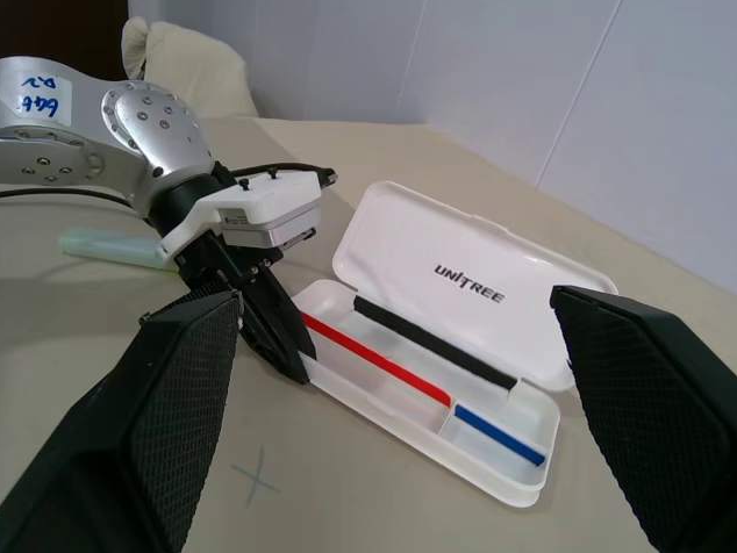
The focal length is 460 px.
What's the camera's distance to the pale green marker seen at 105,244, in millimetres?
336 mm.
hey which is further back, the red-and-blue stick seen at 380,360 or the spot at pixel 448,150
The spot at pixel 448,150.
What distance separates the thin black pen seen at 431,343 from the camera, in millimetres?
336 mm.
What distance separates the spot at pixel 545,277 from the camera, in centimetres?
32.4 cm.
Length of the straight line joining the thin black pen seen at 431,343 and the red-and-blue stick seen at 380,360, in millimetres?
51 mm.
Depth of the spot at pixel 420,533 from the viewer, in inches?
9.1 in.
